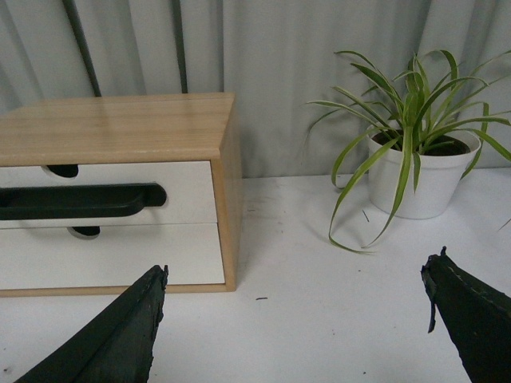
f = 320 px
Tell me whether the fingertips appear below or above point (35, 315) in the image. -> above
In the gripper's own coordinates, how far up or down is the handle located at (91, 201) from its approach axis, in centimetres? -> down 10.2
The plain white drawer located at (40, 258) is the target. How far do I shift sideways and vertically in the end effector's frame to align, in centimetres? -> left 29.0, then down 20.8
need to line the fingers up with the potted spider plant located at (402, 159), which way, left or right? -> right
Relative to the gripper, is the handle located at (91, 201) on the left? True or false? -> true
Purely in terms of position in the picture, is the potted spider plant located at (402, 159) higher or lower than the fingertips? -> higher
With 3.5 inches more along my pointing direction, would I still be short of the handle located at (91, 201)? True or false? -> true
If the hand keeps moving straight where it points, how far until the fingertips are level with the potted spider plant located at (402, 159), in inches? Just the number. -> 14.6
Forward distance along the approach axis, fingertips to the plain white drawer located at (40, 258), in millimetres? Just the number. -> 237
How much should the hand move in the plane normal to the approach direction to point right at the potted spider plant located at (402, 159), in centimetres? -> right 21.4, then down 12.4
